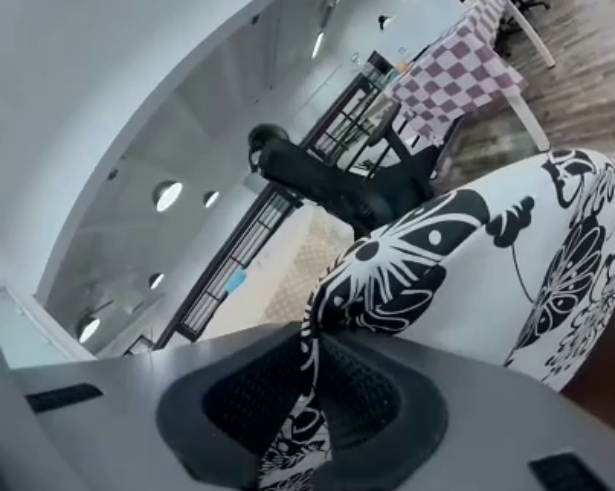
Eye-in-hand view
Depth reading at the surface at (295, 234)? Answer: 0.837m.
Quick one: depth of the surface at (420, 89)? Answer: 0.981m.
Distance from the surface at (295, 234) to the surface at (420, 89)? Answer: 1.019m.
